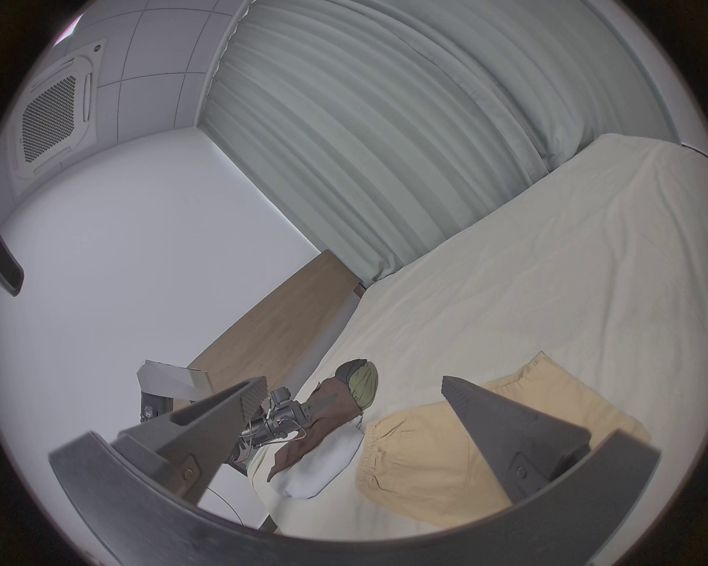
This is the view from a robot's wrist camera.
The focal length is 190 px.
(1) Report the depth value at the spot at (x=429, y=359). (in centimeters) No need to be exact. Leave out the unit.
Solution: 48
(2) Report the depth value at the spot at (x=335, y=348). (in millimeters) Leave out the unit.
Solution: 1046
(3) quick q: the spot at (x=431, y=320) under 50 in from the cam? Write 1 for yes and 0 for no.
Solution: 1
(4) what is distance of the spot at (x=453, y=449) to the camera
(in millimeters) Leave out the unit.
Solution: 230
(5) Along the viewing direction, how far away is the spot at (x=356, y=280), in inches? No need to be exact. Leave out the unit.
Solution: 62
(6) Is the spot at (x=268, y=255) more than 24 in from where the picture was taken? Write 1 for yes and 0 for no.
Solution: 1
